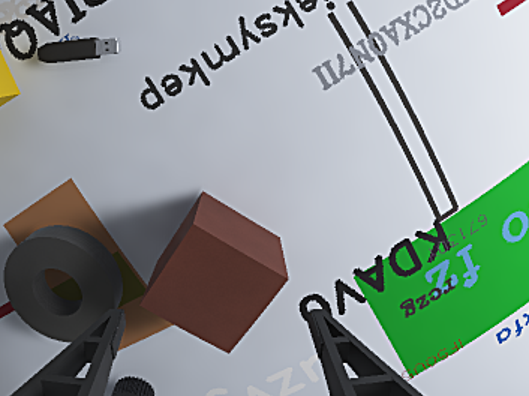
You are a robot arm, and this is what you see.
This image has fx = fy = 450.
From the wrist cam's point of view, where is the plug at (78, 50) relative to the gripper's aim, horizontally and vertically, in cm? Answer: 7.2 left; 9.1 up
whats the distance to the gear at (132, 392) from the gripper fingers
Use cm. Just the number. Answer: 15.7
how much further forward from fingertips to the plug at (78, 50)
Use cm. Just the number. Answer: 9.8
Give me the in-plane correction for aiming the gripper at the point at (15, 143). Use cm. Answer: 11.8 left; 3.9 up
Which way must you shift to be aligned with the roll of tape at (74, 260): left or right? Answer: left
